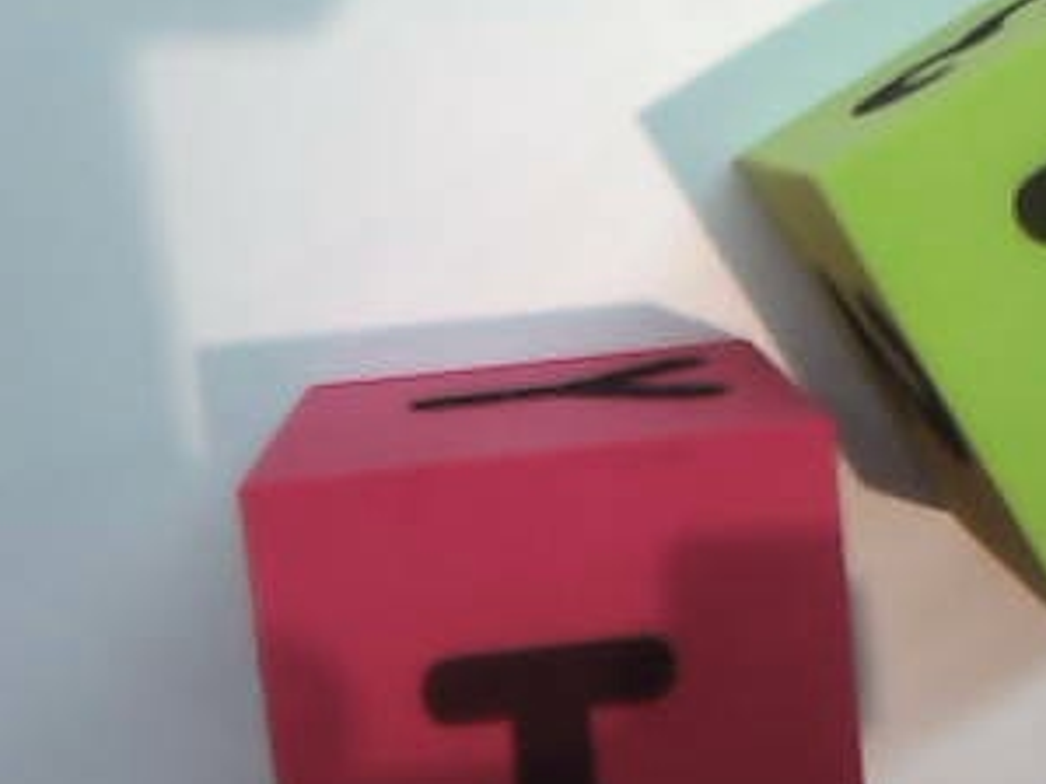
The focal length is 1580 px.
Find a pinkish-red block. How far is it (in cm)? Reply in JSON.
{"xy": [550, 614], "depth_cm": 13.3}
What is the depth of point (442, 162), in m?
0.18
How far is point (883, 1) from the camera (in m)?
0.18
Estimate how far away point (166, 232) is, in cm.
17.3
